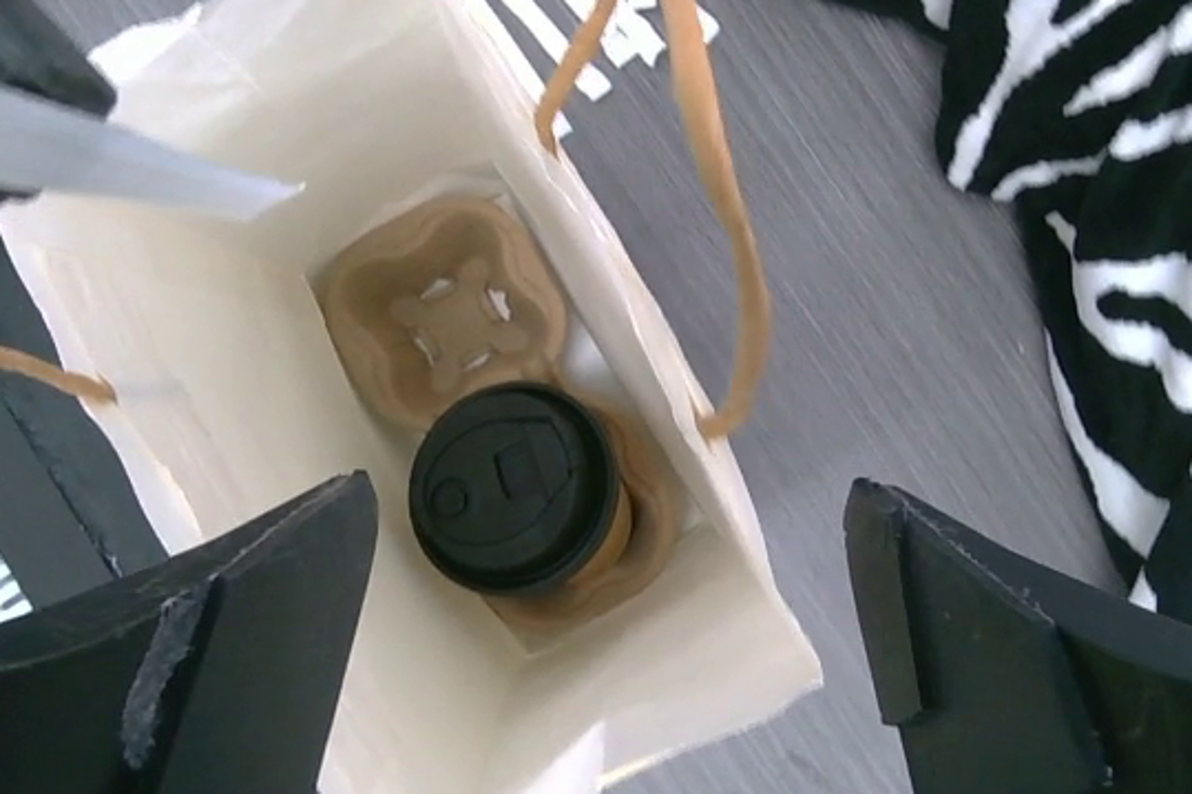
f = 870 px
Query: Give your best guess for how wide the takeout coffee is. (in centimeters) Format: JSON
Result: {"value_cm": 8.6}
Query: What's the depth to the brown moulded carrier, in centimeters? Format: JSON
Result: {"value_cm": 45.8}
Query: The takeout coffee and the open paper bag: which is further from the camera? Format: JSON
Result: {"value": "takeout coffee"}
